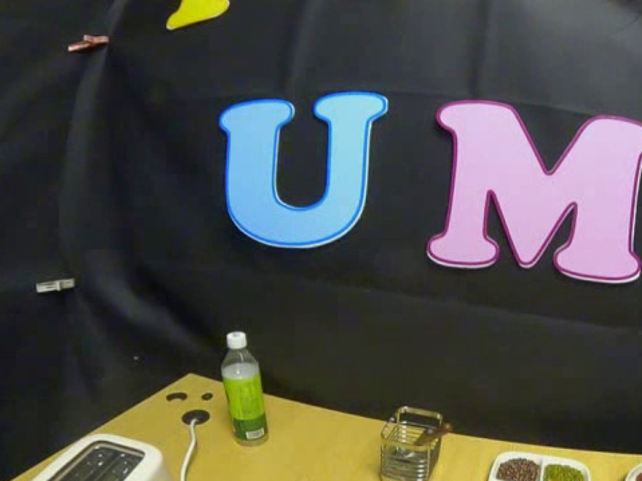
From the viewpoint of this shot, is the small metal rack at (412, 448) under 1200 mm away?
Yes.
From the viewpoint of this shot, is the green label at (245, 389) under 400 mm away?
No.
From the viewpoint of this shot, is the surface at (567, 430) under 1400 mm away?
Yes.
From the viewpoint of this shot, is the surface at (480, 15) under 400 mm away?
No.
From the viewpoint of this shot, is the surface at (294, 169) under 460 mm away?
No.
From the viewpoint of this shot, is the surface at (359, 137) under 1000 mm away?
Yes.
